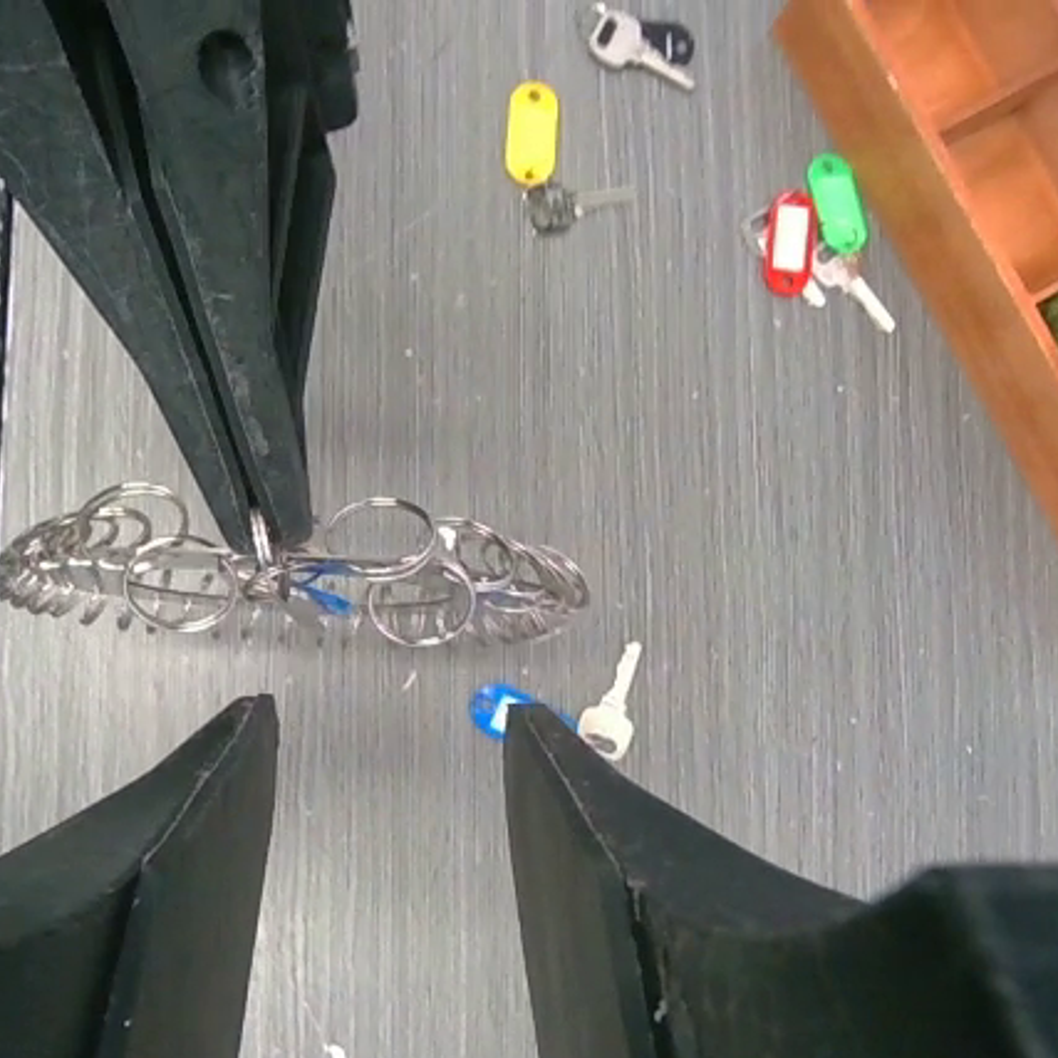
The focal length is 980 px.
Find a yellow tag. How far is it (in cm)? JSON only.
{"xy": [533, 105], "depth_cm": 44.2}
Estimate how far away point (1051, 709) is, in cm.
45.0
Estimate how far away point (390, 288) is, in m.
0.432
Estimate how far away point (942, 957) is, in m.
0.036
